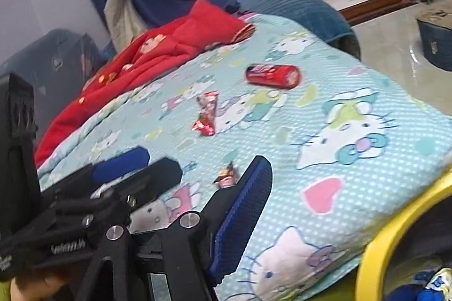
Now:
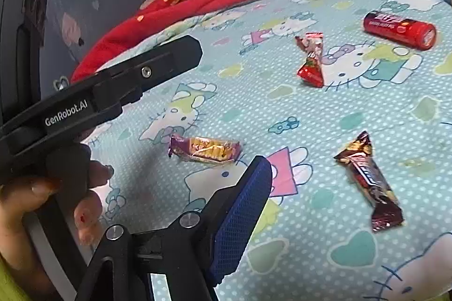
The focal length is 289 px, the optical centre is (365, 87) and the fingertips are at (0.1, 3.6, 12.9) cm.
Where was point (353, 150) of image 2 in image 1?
[223, 175]
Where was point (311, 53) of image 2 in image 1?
[203, 109]
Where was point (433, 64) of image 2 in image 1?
[296, 99]
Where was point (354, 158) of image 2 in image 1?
[223, 181]
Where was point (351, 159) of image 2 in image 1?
[221, 183]
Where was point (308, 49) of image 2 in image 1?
[203, 106]
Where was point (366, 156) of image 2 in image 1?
[231, 178]
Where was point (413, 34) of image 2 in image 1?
[278, 78]
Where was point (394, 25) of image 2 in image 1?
[264, 73]
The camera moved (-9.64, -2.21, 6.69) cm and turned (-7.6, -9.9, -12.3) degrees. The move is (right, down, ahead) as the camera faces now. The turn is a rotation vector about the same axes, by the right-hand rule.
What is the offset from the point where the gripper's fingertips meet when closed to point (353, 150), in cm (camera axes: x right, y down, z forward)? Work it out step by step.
In image 1: (223, 175)
Lens distortion: too large to triangulate
Depth ≈ 21.2 cm
Right of the camera = (x − centre x) × depth ÷ focal length = (353 − 365) × 21.2 ÷ 289 = -0.9 cm
Down from the camera = (y − centre y) × depth ÷ focal length = (150 − 87) × 21.2 ÷ 289 = 4.6 cm
From the fingertips = (right, down, depth) − fingertips = (-0.9, 4.6, 21.2) − (0.1, 3.6, 12.9) = (-1.0, 1.0, 8.3) cm
Between the fingers? no
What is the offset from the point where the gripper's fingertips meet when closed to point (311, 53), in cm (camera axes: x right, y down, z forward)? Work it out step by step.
In image 1: (203, 109)
Lens distortion: too large to triangulate
Depth ≈ 33.1 cm
Right of the camera ≈ -6.3 cm
Down from the camera ≈ -4.0 cm
From the fingertips = (right, down, depth) − fingertips = (-6.3, -4.0, 33.1) − (0.1, 3.6, 12.9) = (-6.4, -7.6, 20.2) cm
Between the fingers? no
